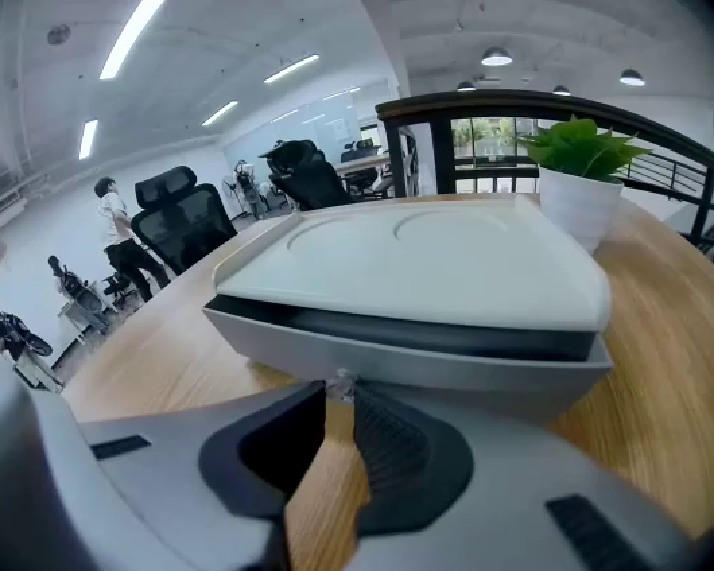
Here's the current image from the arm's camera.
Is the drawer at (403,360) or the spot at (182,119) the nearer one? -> The drawer at (403,360).
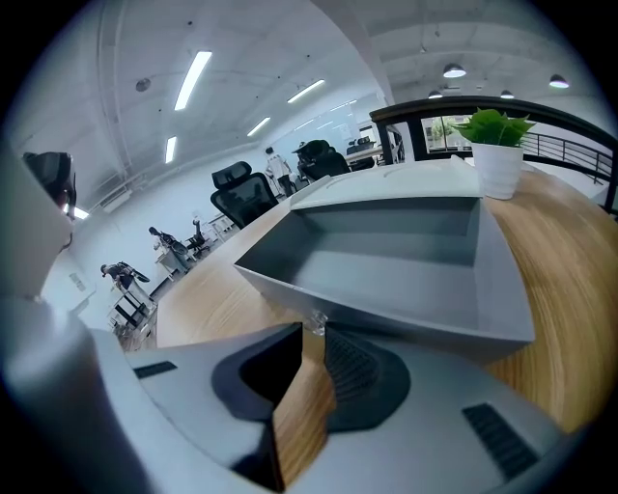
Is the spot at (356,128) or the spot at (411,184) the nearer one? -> The spot at (411,184).
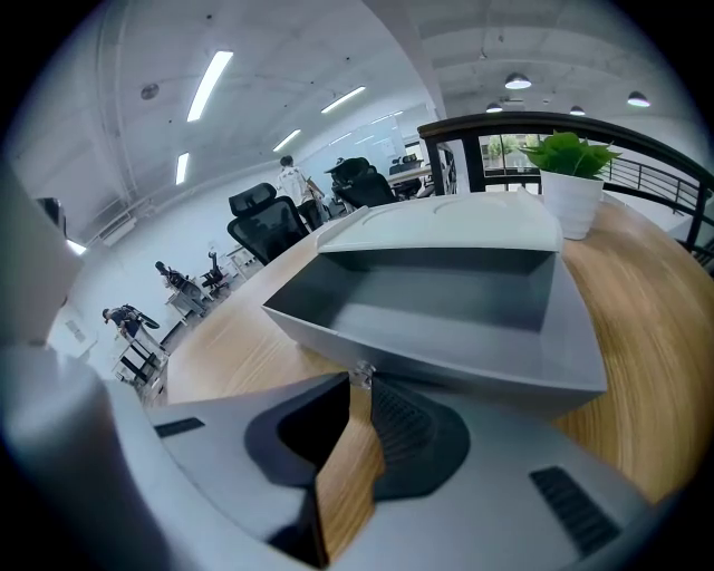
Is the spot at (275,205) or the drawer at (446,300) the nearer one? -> The drawer at (446,300).
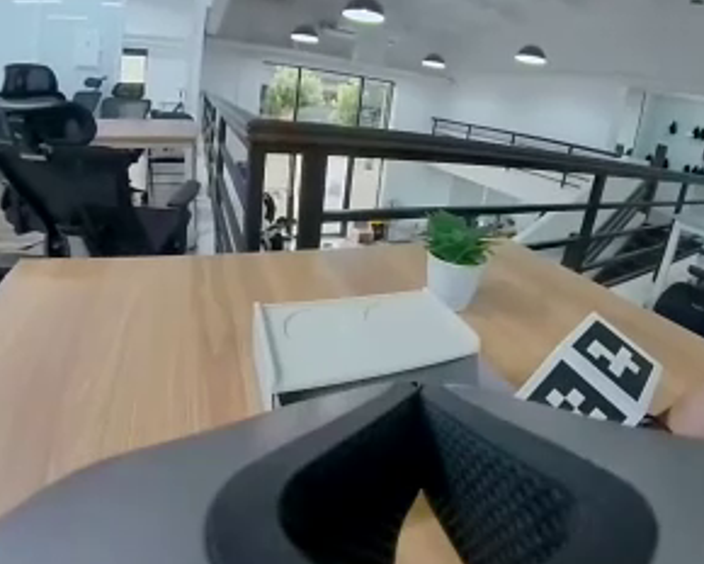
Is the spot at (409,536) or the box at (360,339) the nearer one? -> The spot at (409,536).
